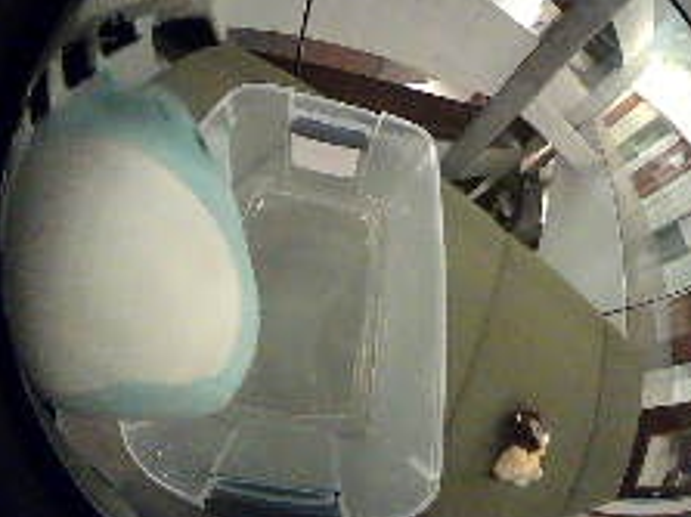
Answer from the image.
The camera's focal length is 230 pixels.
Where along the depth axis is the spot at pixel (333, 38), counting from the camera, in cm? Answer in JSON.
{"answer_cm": 276.9}

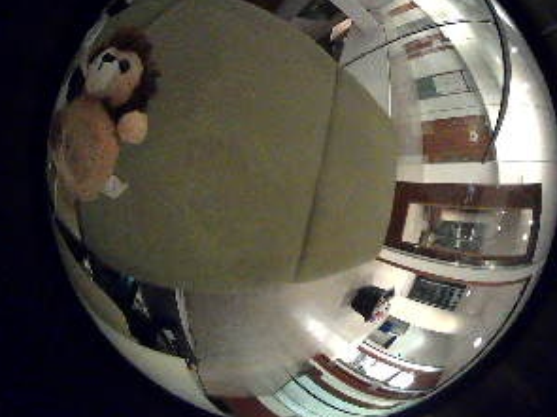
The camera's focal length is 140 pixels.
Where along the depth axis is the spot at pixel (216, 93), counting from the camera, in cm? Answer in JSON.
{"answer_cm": 19.2}

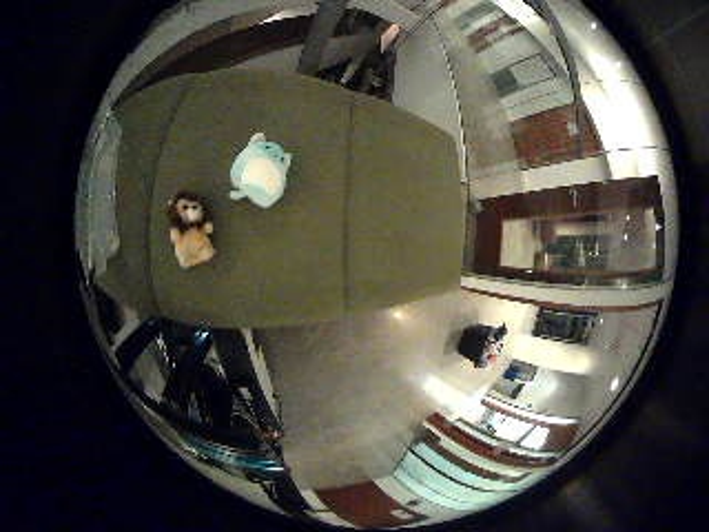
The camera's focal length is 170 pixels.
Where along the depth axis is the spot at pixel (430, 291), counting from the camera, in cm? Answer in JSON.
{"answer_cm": 61.1}

